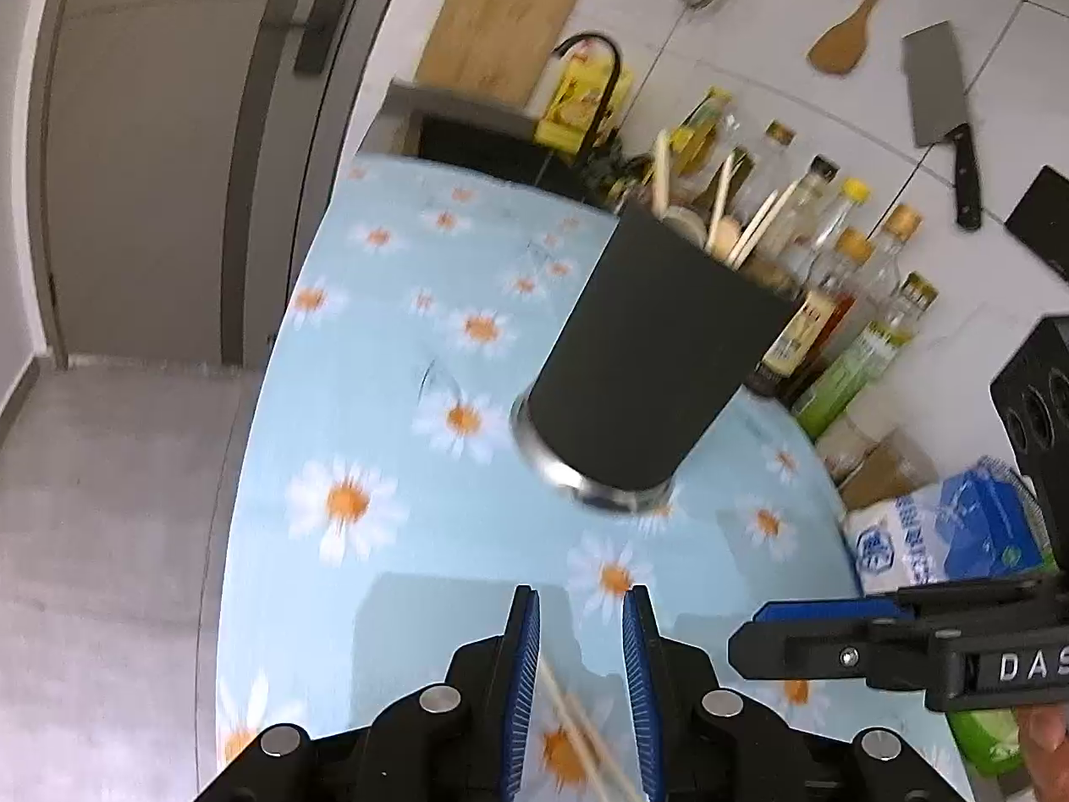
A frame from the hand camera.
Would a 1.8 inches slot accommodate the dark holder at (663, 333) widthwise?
no

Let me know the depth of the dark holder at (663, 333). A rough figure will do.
24 centimeters

